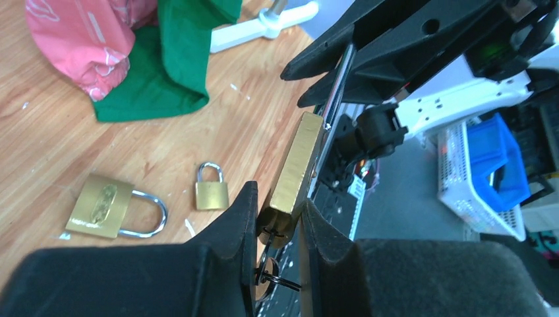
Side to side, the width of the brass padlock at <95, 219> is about 6.5 centimetres.
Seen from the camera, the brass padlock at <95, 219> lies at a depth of 31.4 centimetres.
